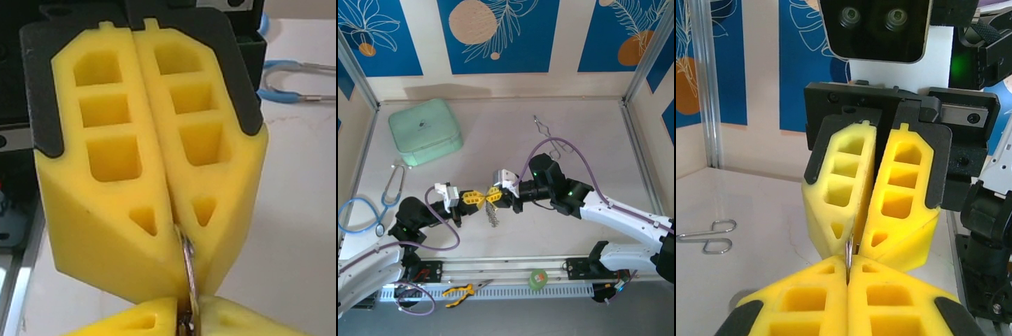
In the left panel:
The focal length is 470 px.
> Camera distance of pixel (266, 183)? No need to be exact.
42 centimetres
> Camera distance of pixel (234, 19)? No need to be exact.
15 centimetres
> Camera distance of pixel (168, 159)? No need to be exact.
10 centimetres
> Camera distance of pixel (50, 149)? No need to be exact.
9 centimetres
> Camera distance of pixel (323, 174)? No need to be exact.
43 centimetres
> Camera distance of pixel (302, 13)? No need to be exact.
65 centimetres
